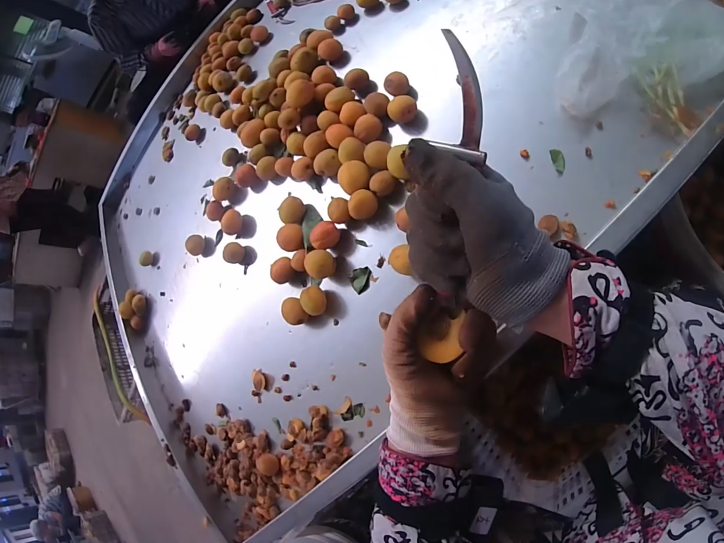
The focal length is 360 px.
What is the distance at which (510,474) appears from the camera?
0.543 m

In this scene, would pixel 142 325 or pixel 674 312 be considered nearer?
pixel 674 312

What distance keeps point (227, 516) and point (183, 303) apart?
0.408 meters

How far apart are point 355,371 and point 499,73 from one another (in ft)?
1.394

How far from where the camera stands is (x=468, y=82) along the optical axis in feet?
0.567

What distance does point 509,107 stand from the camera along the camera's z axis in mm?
387

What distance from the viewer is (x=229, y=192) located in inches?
23.19

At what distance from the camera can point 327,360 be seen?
46.4cm

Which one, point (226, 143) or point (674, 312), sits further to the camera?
point (226, 143)

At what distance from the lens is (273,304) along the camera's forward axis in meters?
0.523

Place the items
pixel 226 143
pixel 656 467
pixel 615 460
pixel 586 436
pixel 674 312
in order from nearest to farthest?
pixel 674 312 < pixel 656 467 < pixel 615 460 < pixel 586 436 < pixel 226 143

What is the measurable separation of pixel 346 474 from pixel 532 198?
0.384 metres

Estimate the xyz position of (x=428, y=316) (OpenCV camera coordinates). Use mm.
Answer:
(47, 33, 256)

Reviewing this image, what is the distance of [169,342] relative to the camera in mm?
667

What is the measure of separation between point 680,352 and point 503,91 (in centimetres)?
37.2

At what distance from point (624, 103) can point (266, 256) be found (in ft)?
1.765

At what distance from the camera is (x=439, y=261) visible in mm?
217

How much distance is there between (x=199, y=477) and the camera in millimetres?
584

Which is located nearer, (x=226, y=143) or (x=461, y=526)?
(x=461, y=526)

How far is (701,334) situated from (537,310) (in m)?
0.117

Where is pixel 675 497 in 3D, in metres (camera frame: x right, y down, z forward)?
(0.320, 0.240, 0.214)

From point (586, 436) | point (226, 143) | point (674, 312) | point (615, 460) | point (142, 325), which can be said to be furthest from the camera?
point (142, 325)

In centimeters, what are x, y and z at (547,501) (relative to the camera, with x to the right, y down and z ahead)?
(30.9, 40.8, 48.0)
